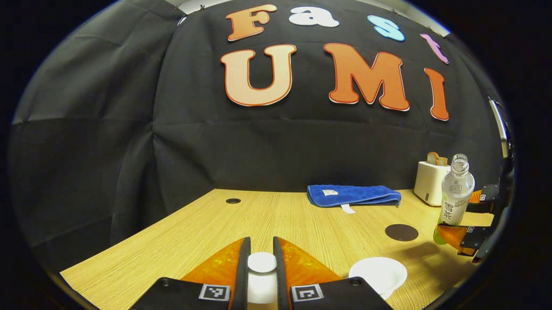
What's the camera's distance to the surface at x=266, y=177? Answer in a sentence.
It's 664 millimetres away.

What's the camera's distance to the surface at x=179, y=176? Answer in a sentence.
It's 634 millimetres away.

What's the camera's distance to the surface at x=203, y=120? Answer in a sentence.
It's 610 millimetres away.

What's the camera's distance to the surface at x=201, y=136? Answer in a sentence.
It's 622 millimetres away.

What's the camera's distance to the surface at x=131, y=166? Answer in a sentence.
It's 463 millimetres away.

What's the camera's distance to the surface at x=347, y=171? Answer in a sentence.
It's 622 millimetres away.

